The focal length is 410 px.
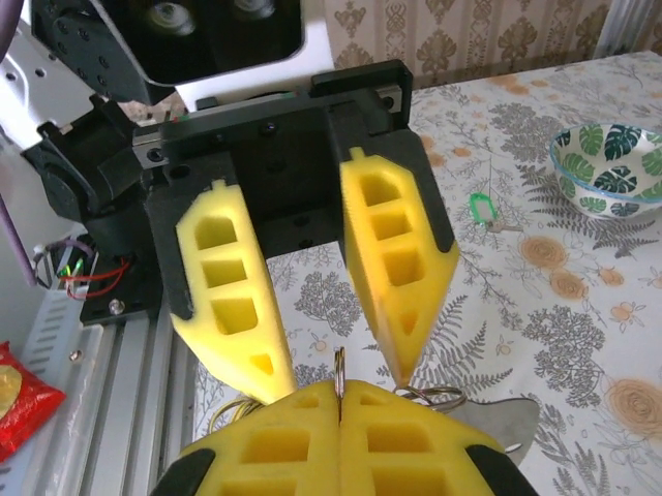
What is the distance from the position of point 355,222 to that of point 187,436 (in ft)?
0.833

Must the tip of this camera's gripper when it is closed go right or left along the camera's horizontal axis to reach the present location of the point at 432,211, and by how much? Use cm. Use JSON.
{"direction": "right", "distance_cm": 2.7}

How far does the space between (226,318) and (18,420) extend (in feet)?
0.949

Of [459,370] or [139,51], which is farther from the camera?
[459,370]

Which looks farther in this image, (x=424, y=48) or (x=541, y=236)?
(x=424, y=48)

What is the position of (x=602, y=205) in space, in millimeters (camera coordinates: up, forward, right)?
(38, 358, 240)

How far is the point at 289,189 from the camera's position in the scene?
14.8 cm

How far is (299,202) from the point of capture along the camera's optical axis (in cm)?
15.5

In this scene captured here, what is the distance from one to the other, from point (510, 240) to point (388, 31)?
0.420 meters

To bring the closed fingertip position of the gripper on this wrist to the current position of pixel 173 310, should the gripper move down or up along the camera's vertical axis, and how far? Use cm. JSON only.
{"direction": "up", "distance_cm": 1.9}

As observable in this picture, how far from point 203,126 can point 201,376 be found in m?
0.250

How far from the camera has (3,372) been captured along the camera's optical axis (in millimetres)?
312

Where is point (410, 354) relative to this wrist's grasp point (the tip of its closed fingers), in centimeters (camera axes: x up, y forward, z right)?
(0.8, 1.1, 1.9)

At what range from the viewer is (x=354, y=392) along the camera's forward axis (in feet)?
0.269

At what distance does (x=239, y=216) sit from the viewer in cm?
11.3

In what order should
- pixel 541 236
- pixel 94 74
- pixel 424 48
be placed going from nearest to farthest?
1. pixel 94 74
2. pixel 541 236
3. pixel 424 48

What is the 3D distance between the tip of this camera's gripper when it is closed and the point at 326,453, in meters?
0.031

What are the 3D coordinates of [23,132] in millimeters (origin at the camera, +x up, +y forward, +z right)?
(86, 297, -231)

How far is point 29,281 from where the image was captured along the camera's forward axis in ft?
1.133

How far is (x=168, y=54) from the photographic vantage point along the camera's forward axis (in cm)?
10.0

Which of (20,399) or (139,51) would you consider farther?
(20,399)

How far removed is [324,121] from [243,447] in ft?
0.328

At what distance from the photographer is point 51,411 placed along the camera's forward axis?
0.303 meters

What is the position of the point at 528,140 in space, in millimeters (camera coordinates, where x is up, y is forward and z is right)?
(134, 500, 242)

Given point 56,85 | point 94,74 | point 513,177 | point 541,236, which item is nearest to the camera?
point 94,74

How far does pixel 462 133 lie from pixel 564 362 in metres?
0.324

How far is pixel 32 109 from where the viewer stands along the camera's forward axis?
0.287 meters
